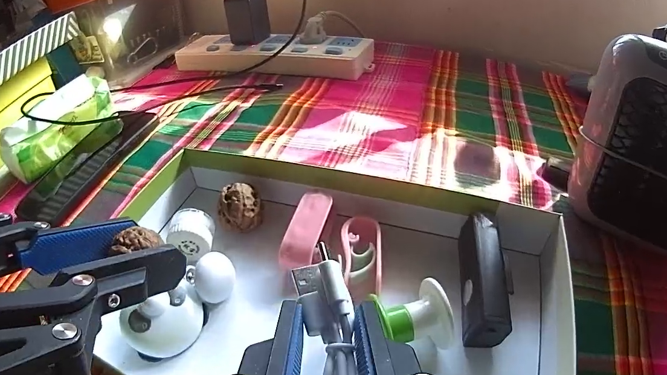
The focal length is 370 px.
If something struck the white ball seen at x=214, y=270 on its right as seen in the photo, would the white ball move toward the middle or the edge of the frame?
the edge
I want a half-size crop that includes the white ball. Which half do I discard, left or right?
right
